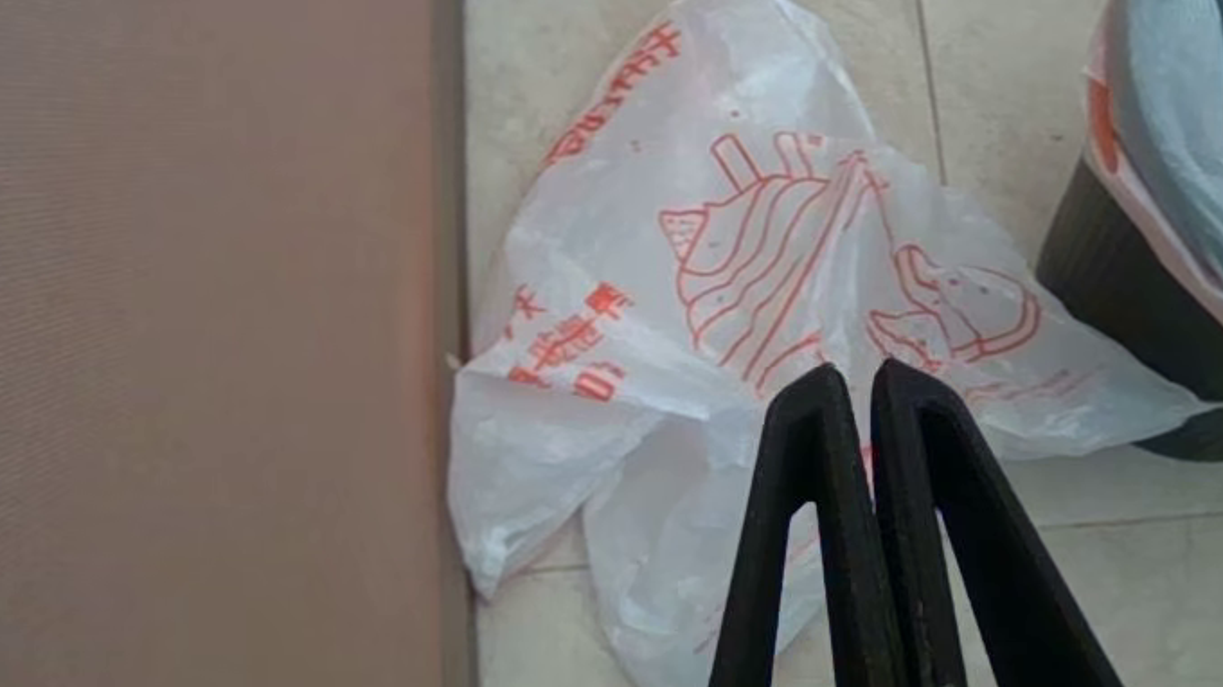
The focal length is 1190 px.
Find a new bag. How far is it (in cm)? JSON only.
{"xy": [729, 277], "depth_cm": 66.1}
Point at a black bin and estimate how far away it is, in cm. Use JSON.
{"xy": [1142, 321], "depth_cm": 56.5}
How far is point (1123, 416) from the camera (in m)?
0.604
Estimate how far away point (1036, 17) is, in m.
0.809
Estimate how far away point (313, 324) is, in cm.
48.8
